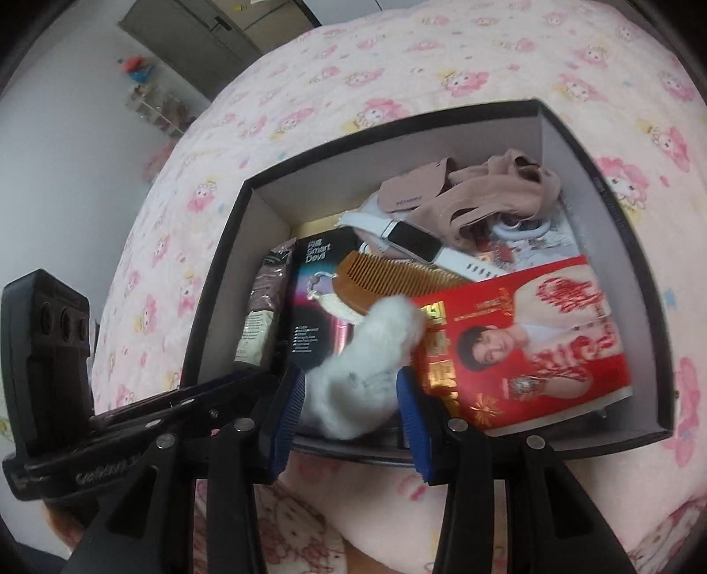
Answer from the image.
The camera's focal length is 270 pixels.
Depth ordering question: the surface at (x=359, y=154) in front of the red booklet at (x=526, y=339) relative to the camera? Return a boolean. False
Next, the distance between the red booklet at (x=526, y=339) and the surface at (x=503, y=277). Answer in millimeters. 40
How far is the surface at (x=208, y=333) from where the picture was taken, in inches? 7.7
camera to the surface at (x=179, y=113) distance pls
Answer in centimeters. 155.1
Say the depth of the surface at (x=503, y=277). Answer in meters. 0.144
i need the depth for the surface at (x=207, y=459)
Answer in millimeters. 62
